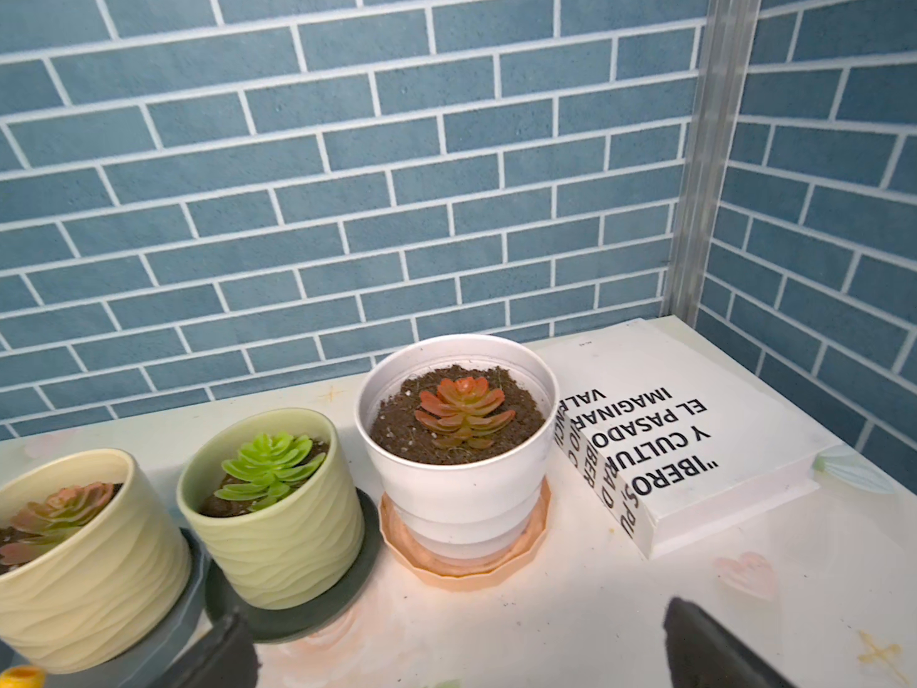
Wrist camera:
Can you confirm the white book lies to the right of the end effector?
Answer:
yes
Is 40 centimetres more than the distance from the fingertips to the pale green pot at (279, 539)?
Answer:
yes
How far must the jaws travel forward to reach the level of the white book? No need to be exact.
Answer:
~22 centimetres
Please find the distance between the cream pot at (71, 591) and the gripper's fingertips. No need to be exact.
Answer:
~28 centimetres
Checking alignment with the peach saucer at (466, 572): does the arm go left or right?
Answer:
right
How far away from the fingertips is the succulent? No need to be exact.
Answer:
~19 centimetres
how far the wide white pot at (459, 493) from gripper fingers
No need to be exact.
Answer:
~14 centimetres
